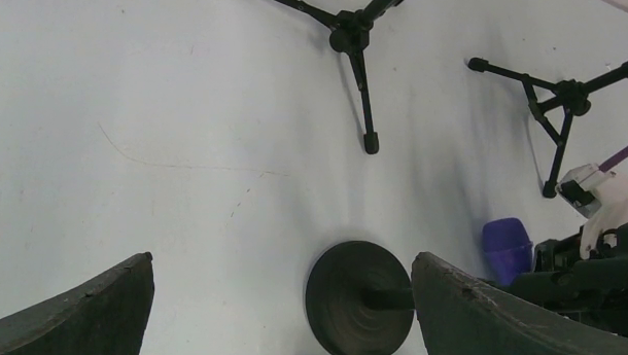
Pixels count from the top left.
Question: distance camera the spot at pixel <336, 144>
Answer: Seen from the camera, the spot at pixel <336, 144> lies at a depth of 17 inches.

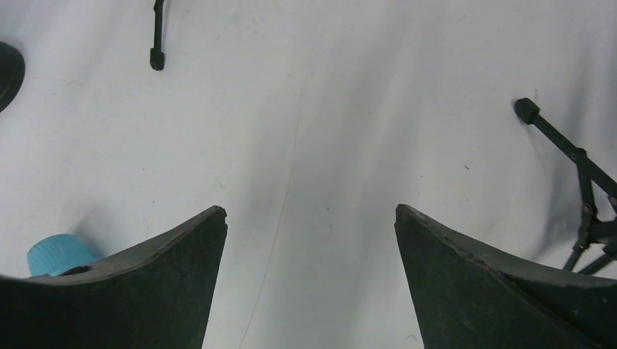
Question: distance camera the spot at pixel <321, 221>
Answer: Seen from the camera, the spot at pixel <321, 221> lies at a depth of 11 inches.

